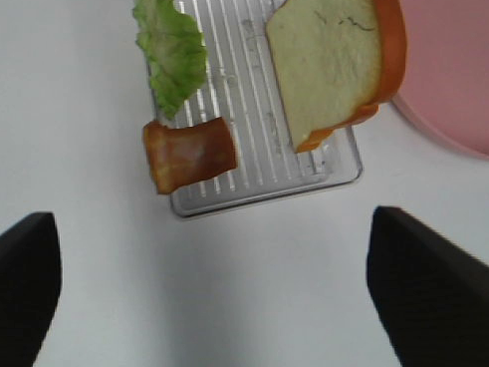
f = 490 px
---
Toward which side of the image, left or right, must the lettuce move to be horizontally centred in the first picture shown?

Right

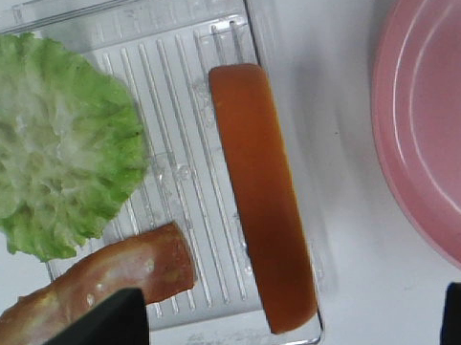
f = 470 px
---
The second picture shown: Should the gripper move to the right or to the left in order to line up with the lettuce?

Left

